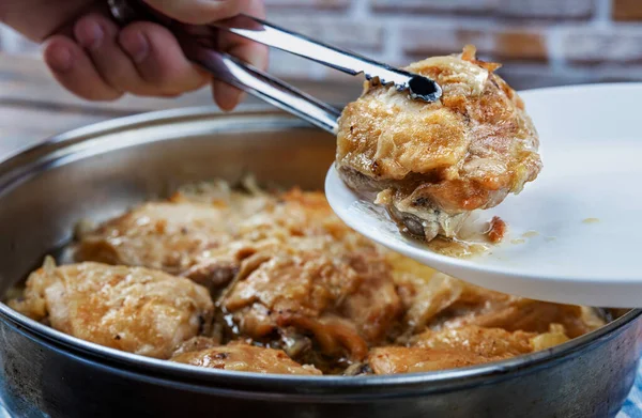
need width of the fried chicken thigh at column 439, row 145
~7.5 cm
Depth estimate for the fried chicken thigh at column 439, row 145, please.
~42.4 cm
